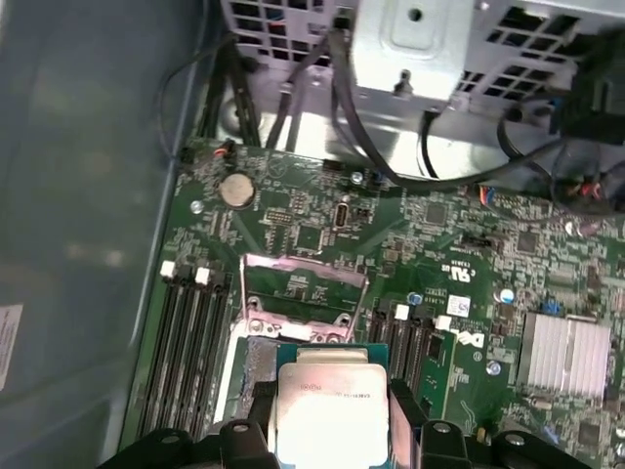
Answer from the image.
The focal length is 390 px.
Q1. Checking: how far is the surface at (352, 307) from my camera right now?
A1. around 0.234m

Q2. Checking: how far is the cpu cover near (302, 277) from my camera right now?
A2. around 0.236m

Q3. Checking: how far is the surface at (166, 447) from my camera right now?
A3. around 0.097m

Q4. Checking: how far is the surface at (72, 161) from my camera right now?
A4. around 0.144m

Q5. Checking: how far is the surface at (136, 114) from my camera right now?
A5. around 0.186m

